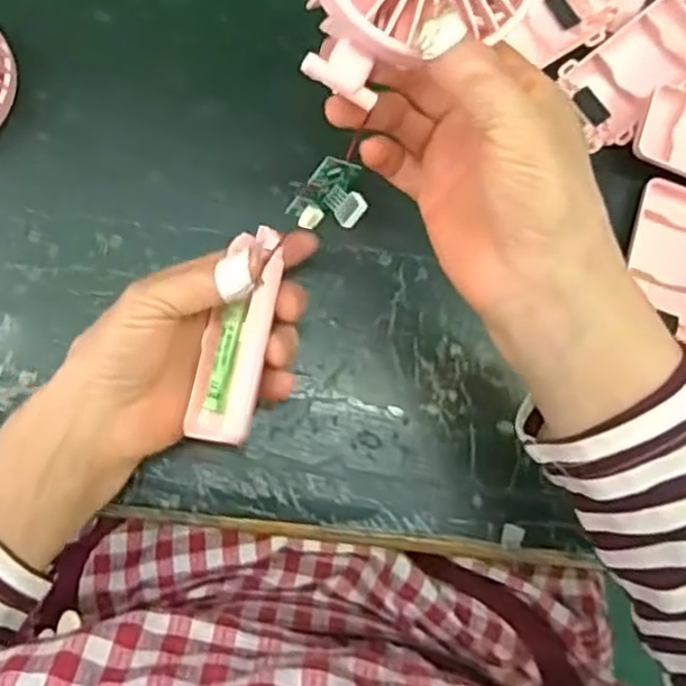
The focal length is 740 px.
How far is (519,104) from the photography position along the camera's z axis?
0.803 feet

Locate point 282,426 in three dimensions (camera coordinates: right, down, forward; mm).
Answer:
(-33, 39, 386)

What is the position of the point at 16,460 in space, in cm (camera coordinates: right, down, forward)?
(-14.1, 4.9, 31.1)

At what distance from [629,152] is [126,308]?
28.2 cm

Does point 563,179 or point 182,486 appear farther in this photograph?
point 182,486

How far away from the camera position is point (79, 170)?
0.385 meters

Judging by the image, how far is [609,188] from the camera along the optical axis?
1.388 feet

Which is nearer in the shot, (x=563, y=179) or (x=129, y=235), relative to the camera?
(x=563, y=179)

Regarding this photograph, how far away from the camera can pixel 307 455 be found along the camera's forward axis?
15.23 inches

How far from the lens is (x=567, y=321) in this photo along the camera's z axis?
10.56 inches

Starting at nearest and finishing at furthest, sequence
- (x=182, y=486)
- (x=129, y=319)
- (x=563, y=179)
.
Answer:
(x=563, y=179)
(x=129, y=319)
(x=182, y=486)

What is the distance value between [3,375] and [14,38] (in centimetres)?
18.9

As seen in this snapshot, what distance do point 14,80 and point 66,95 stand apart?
30 mm

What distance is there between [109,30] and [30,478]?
0.253m

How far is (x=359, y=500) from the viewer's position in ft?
1.271

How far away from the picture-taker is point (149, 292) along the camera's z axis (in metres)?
0.310

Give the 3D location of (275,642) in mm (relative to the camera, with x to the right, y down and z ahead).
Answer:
(-29, 115, 311)

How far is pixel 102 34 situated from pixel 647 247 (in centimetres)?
32.3

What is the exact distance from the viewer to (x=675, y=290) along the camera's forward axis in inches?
16.23

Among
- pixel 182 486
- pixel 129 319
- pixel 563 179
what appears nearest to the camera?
pixel 563 179

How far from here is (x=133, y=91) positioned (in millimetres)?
395

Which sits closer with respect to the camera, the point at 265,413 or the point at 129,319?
the point at 129,319

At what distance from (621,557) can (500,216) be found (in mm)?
143
